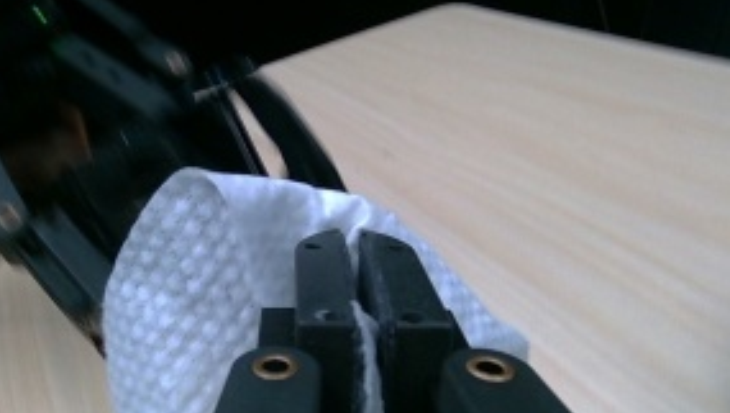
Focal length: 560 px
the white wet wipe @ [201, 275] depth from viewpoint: 10 cm.
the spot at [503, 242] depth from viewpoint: 29 cm.
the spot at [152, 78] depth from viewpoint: 17 cm.
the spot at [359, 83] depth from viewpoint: 49 cm.
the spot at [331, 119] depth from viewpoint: 43 cm.
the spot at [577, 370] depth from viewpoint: 23 cm.
